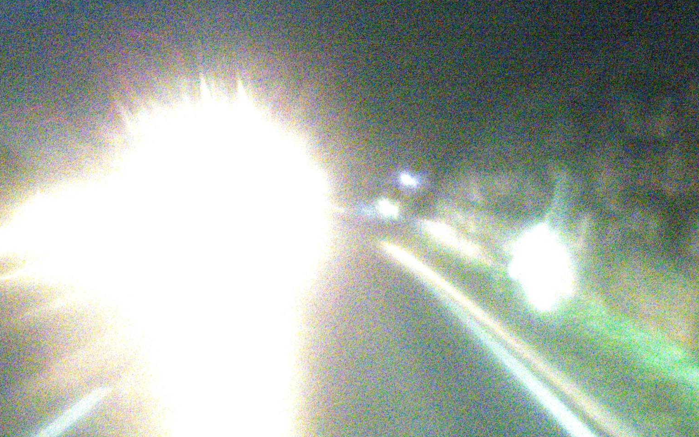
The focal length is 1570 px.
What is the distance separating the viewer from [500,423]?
1067 cm

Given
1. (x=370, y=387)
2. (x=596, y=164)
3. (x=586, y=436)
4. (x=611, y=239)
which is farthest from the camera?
(x=596, y=164)

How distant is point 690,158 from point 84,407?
19.4 feet

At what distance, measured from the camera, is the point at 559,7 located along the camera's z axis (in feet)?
182

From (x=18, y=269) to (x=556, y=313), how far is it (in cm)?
1486

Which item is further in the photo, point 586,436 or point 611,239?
point 611,239

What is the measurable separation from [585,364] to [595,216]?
5003mm

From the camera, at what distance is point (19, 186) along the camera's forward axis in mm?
34523

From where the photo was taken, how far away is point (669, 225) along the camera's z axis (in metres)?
14.0

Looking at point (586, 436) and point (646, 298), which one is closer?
point (586, 436)

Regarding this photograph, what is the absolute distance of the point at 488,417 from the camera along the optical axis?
11.0 m

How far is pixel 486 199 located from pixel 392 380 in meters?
5.10

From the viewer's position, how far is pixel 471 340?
17.0m

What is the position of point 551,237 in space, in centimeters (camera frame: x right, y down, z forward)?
(225, 21, 1748)

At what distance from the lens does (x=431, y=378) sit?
1330cm

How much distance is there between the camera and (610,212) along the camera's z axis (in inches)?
692

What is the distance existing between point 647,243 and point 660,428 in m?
5.59

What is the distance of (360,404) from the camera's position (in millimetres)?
11694

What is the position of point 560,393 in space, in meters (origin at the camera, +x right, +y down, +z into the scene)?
(1.57, 1.29, 11.67)

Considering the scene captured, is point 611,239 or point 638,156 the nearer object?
point 638,156

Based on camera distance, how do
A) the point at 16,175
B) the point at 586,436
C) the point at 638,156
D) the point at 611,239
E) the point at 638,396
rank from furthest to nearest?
the point at 16,175, the point at 611,239, the point at 638,156, the point at 638,396, the point at 586,436

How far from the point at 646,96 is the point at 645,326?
301 centimetres

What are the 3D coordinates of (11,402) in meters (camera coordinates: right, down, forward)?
(-2.49, 1.34, 11.59)
